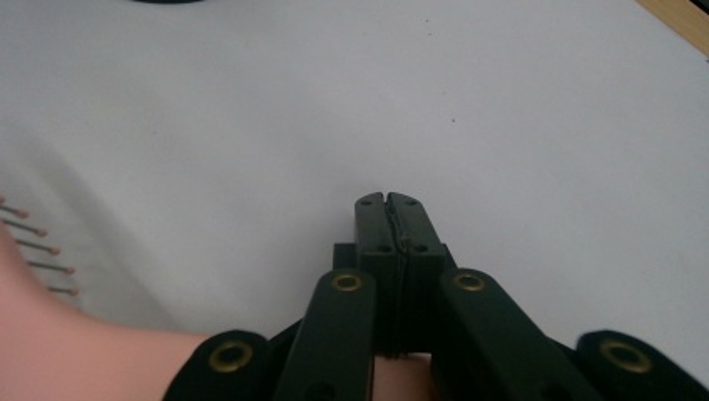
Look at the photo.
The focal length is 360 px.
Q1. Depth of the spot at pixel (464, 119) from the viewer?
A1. 5.7 inches

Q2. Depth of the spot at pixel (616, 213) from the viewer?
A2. 5.7 inches

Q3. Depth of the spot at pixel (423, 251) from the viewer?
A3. 2.9 inches

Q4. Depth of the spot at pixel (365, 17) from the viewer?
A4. 6.1 inches

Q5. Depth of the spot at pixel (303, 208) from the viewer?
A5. 4.5 inches

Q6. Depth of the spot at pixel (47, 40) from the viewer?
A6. 4.6 inches

